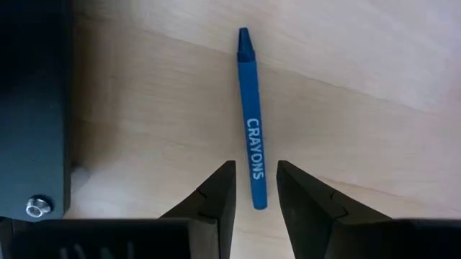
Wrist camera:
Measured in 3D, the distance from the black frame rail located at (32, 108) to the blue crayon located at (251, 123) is 3.3 inches.
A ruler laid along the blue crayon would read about 3.5 inches.
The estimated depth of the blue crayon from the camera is 4.1 inches.
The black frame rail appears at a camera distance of 3.3 inches.
